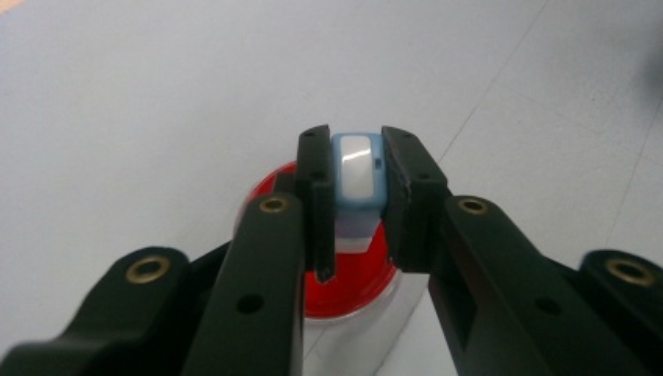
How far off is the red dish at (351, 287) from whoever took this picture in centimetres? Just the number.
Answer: 14.3
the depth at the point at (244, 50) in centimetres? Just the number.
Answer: 22.1
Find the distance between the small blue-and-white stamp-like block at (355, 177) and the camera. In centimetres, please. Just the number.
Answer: 10.2
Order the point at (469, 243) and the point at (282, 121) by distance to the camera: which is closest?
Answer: point at (469, 243)
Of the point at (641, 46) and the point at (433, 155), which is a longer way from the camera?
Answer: point at (641, 46)
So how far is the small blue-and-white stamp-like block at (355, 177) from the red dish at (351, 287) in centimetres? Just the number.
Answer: 6.1
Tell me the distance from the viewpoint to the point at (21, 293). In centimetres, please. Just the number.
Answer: 14.9
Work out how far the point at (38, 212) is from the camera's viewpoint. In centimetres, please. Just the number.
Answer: 16.6
